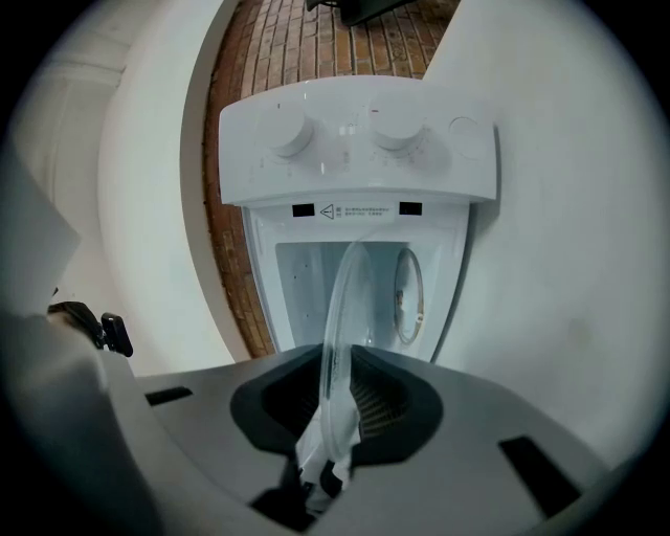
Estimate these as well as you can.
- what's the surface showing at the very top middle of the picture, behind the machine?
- a brown brick-patterned floor
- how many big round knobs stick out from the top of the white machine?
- two
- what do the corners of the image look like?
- dark, blacked out by the fisheye lens
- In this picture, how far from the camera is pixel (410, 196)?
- 0.135 m
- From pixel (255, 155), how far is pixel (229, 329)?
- 0.774 m
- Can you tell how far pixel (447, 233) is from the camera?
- 0.149 m
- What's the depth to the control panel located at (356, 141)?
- 0.099 m
